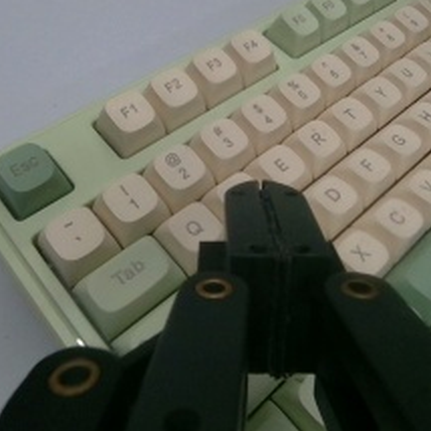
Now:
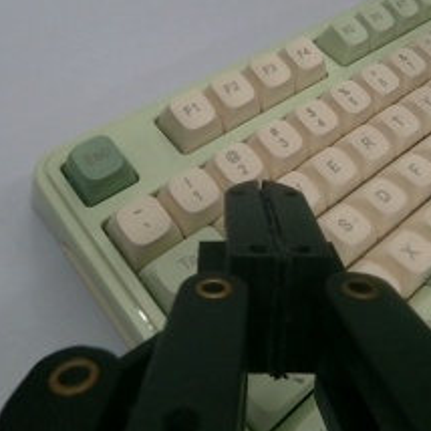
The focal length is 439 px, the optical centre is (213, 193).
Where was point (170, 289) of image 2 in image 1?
[101, 306]
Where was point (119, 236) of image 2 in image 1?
[49, 252]
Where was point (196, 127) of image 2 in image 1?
[134, 130]
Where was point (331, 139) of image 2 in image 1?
[279, 137]
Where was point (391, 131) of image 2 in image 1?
[342, 125]
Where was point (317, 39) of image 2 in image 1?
[266, 31]
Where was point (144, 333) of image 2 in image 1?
hidden
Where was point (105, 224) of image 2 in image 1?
[36, 239]
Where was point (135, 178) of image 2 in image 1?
[70, 187]
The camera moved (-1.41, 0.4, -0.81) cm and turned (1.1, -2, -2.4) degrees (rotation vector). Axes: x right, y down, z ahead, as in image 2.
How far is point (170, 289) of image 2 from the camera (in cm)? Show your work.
Match in image 1: (101, 306)
Lens distortion: small
With the camera's turn undone = (101, 306) rotated by (-1.1, 2, 2.4) degrees = (112, 310)
Disparity in x = 112 - 170 = -58 px
Pixels from centre = 112 - 213 = -101 px
Depth = (focal length · move right - pixels from centre · move ahead) / disparity = (439 · (-1.41) - (-101) · (-0.81)) / (-58) = (-618.99 - 81.81) / (-58) = -700.8 / (-58) = 12.1 cm
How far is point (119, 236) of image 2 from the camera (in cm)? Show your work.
Match in image 1: (49, 252)
Lens distortion: small
With the camera's turn undone = (49, 252) rotated by (-1.1, 2, 2.4) degrees = (63, 253)
Disparity in x = 63 - 119 = -56 px
Pixels from centre = 63 - 213 = -150 px
Depth = (focal length · move right - pixels from centre · move ahead) / disparity = (439 · (-1.41) - (-150) · (-0.81)) / (-56) = (-618.99 - 121.5) / (-56) = -740.49 / (-56) = 13.2 cm
